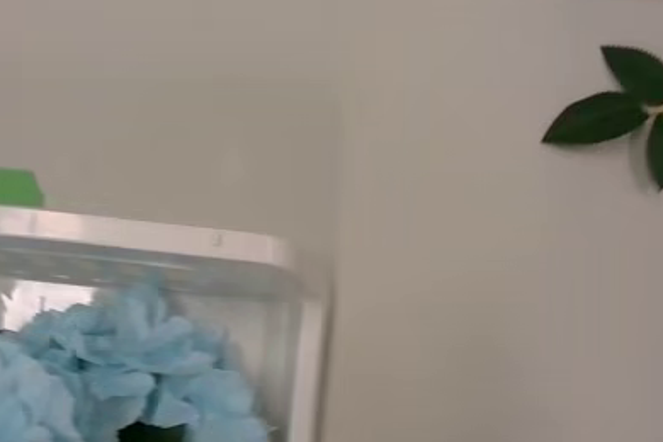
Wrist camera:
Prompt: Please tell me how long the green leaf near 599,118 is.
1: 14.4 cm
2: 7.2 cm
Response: 2

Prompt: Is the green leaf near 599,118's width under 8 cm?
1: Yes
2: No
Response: 1

